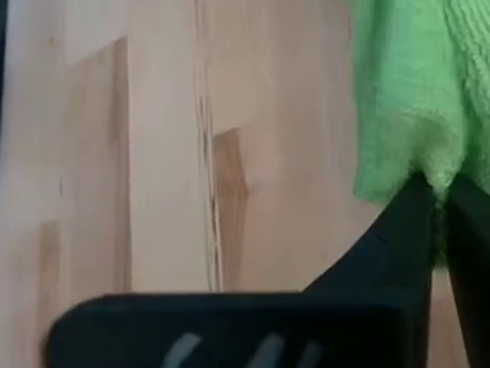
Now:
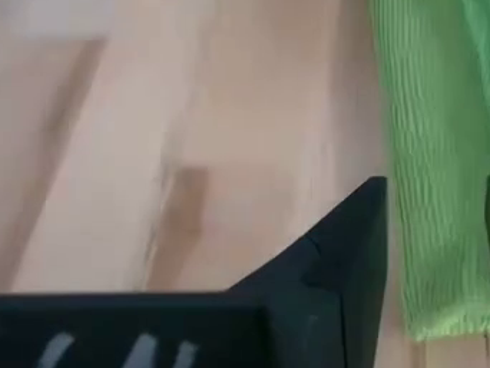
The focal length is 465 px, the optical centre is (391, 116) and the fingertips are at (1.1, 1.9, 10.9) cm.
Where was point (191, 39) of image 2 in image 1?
[188, 5]
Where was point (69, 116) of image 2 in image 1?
[123, 121]
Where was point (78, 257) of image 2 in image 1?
[165, 240]
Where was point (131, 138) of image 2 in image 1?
[171, 121]
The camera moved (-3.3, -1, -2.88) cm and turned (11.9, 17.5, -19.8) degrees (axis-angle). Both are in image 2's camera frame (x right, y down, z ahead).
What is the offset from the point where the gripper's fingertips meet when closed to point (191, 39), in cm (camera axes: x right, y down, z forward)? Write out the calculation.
Match in image 1: (188, 5)
Lens distortion: small
With the camera's turn undone = (188, 5) rotated by (-11.9, -17.5, 19.8) degrees = (49, -6)
Shift in x = 49 − 191 = -142 px
Pixels from centre = 49 − 391 = -342 px
Depth = (focal length × move right − pixels from centre × move ahead) / shift = (465 × (-3.3) − (-342) × (-2.88)) / (-142) = (-1534.5 − 984.96) / (-142) = -2519.46 / (-142) = 17.7 cm
Right of the camera = (x − centre x) × depth / focal length = (191 − 391) × 17.7 / 465 = -7.6 cm
Down from the camera = (y − centre y) × depth / focal length = (39 − 116) × 17.7 / 465 = -2.9 cm
From the fingertips = (right, down, depth) − fingertips = (-7.6, -2.9, 17.7) − (1.1, 1.9, 10.9) = (-8.7, -4.8, 6.8) cm
Would closing now pinch that exact spot? no
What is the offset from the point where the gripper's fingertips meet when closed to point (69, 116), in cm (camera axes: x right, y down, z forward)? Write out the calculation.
Match in image 1: (123, 121)
Lens distortion: small
With the camera's turn undone = (123, 121) rotated by (-11.9, -17.5, 19.8) degrees = (-113, 85)
Shift in x = -113 − 69 = -182 px
Pixels from centre = -113 − 391 = -504 px
Depth = (focal length × move right − pixels from centre × move ahead) / shift = (465 × (-3.3) − (-504) × (-2.88)) / (-182) = (-1534.5 − 1451.52) / (-182) = -2986.02 / (-182) = 16.4 cm
Right of the camera = (x − centre x) × depth / focal length = (69 − 391) × 16.4 / 465 = -11.4 cm
Down from the camera = (y − centre y) × depth / focal length = (116 − 116) × 16.4 / 465 = 0.0 cm
From the fingertips = (right, down, depth) − fingertips = (-11.4, 0.0, 16.4) − (1.1, 1.9, 10.9) = (-12.5, -1.9, 5.5) cm
Would closing now pinch that exact spot? no
